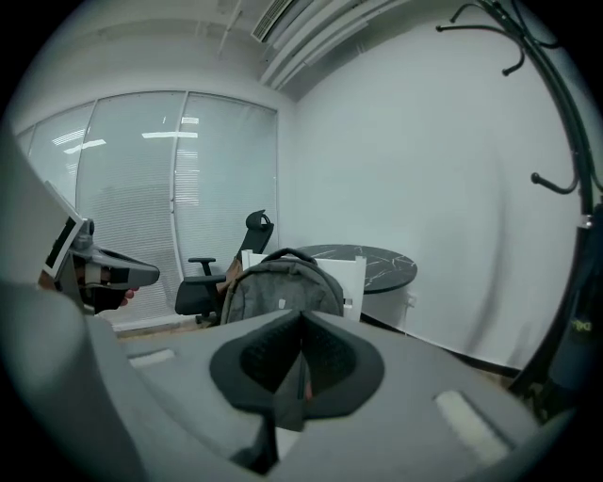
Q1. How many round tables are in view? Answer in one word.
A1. One

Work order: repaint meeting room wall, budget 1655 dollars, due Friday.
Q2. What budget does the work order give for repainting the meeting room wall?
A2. 1655 dollars

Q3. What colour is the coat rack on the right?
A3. Black.

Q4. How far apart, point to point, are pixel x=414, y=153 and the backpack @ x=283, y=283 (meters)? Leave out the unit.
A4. 1.13

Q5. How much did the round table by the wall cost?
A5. The photo can't show what the table cost, so I can't tell.

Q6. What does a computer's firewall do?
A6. It monitors network traffic and blocks connections that its rules don't allow.

